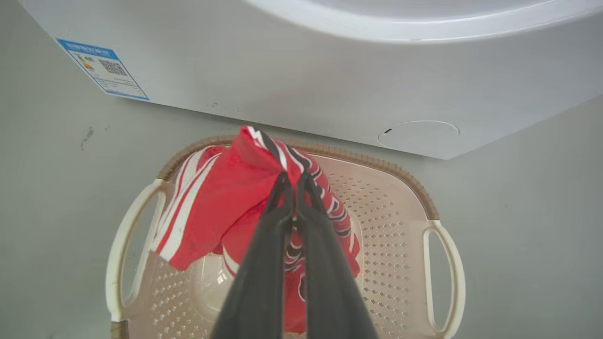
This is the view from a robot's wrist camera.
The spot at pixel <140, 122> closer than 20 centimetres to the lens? No
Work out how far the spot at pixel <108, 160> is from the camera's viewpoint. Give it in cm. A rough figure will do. Around 36 centimetres
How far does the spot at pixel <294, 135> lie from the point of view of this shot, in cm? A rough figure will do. Around 40 centimetres
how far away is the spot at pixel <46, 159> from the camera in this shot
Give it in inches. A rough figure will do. Around 13 inches
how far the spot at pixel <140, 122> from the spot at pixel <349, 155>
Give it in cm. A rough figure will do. Around 35 centimetres
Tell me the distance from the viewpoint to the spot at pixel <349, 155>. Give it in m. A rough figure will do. Around 0.26 metres
